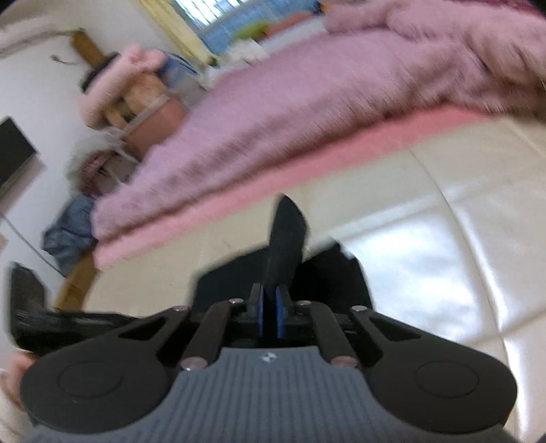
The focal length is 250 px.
1. From the camera, how far is pixel <333, 163> in millimetres? No need to be exact. Spell it out.
four hundred forty-four millimetres
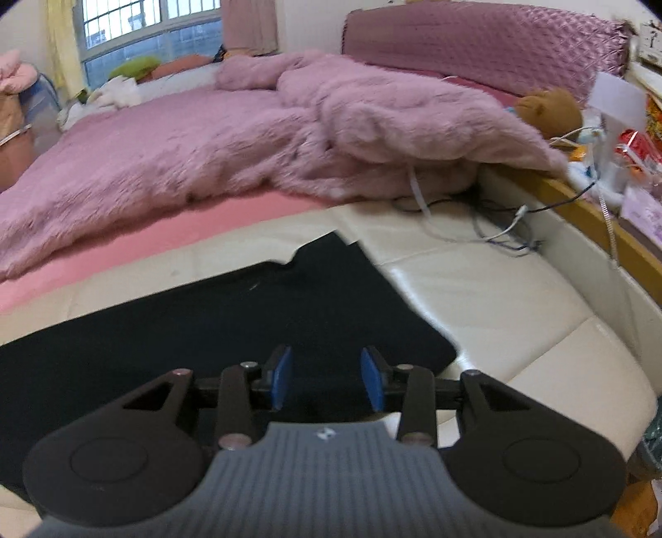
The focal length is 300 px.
2. From the camera, how far is the fluffy pink-purple blanket at <207, 145> in millimetres? No need to be exact. Spell it out.
four hundred twenty-three millimetres
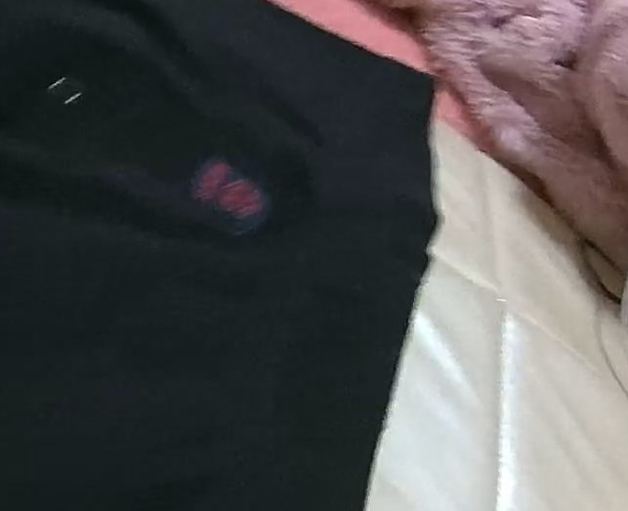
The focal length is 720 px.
3. From the camera, how far is the fluffy pink blanket at <604, 23> in millimetres? No need to be exact. Spell it out.
four hundred fifty-two millimetres
